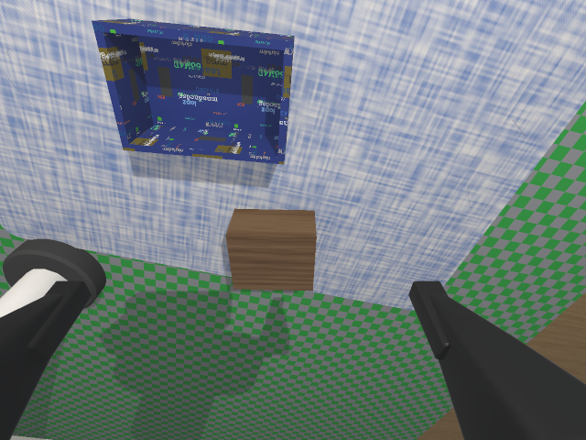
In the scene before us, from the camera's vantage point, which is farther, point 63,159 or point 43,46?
point 63,159

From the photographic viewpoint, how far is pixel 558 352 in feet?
5.585

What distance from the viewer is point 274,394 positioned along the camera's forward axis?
482mm

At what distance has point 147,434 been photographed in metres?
0.578

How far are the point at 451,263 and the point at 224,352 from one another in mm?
311

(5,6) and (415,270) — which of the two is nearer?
(5,6)

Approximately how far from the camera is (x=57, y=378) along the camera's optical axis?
465mm

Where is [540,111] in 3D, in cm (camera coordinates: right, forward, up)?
(18.5, 22.5, 8.1)

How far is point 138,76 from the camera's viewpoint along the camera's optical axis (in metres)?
0.205

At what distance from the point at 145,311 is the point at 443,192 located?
0.357 m

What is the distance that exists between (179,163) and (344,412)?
0.487m

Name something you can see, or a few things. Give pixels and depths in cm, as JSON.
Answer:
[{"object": "block", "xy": [272, 249], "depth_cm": 25.3}, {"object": "tray", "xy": [198, 89], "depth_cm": 21.8}]

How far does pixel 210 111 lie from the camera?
0.744 feet

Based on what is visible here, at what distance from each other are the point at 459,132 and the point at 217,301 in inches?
11.78

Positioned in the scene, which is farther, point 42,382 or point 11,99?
point 42,382

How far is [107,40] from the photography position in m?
0.168

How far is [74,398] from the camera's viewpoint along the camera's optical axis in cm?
50.1

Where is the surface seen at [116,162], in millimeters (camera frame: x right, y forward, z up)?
(-149, 255, 48)
